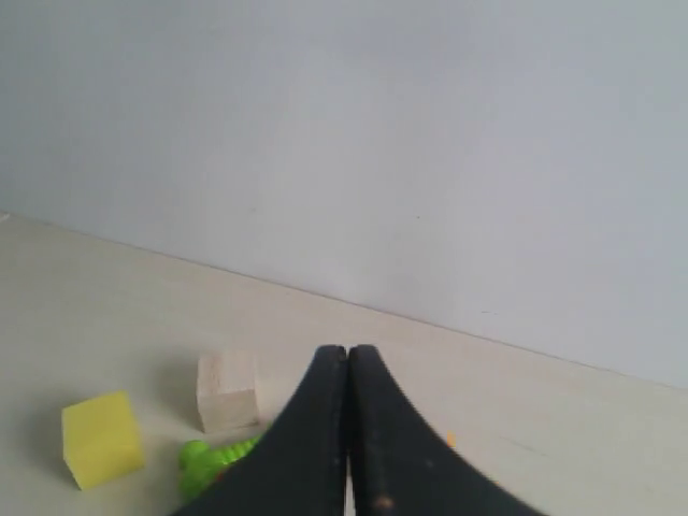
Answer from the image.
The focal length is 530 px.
Q1. What's the camera depth reading for the point at (x=34, y=349)?
A1. About 71.3 cm from the camera.

Q2. For the log: distance between the point at (x=302, y=58) and the point at (x=34, y=349)?
A2. Just about 52.2 cm.

Q3. Find the real distance, not the image one, between the point at (x=360, y=162) and the point at (x=629, y=282).
A3. 31.7 cm

